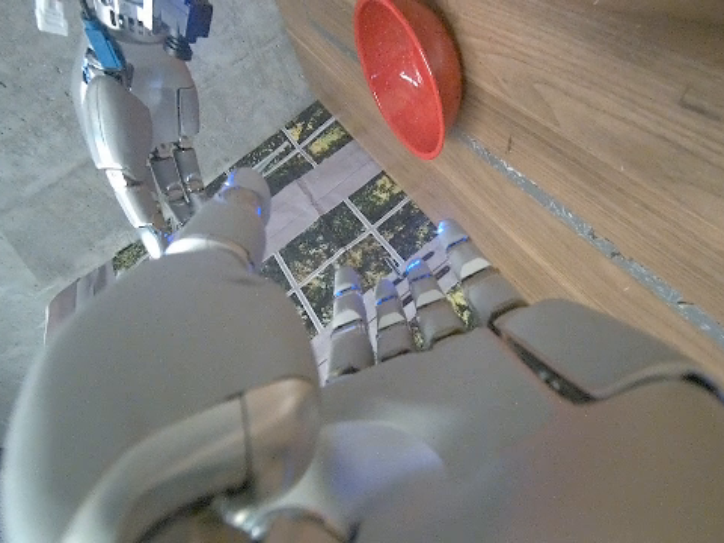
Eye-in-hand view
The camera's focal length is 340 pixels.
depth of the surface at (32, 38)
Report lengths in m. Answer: Somewhere near 0.683 meters.
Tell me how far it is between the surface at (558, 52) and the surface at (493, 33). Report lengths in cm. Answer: Straight line: 6.5 centimeters.
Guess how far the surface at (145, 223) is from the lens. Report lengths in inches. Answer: It's 10.8 inches away.
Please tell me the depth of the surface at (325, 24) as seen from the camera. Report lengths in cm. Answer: Roughly 61.7 centimeters from the viewpoint.
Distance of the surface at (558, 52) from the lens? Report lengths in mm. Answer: 235 millimeters, roughly.
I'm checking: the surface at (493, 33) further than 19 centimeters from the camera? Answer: Yes
